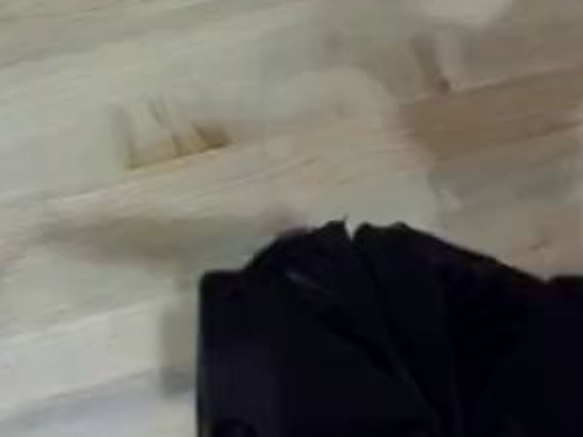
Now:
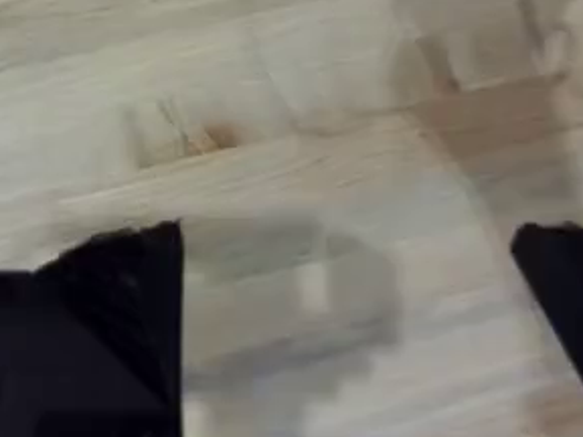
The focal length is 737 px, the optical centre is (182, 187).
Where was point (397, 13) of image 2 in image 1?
[388, 13]
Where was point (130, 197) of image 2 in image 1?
[122, 197]
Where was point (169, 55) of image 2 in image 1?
[160, 55]
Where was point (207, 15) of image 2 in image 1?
[198, 15]
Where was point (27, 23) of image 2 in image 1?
[17, 23]
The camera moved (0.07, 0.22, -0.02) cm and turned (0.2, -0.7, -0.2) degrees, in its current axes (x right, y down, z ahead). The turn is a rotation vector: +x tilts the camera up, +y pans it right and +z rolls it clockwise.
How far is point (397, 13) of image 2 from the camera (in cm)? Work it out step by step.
In image 1: (388, 13)
Lens distortion: small
Corrected for the turn = (388, 13) rotated by (-0.2, 0.7, 0.2) degrees = (398, 16)
Parallax in y = 16 − 13 = 3 px, too small to triangulate
Estimated depth ≈ 53.6 cm
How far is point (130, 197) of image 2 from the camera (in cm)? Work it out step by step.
In image 1: (122, 197)
Lens distortion: small
Corrected for the turn = (122, 197) rotated by (-0.2, 0.7, 0.2) degrees = (131, 199)
Parallax in y = 199 − 197 = 2 px, too small to triangulate
Estimated depth ≈ 51.5 cm
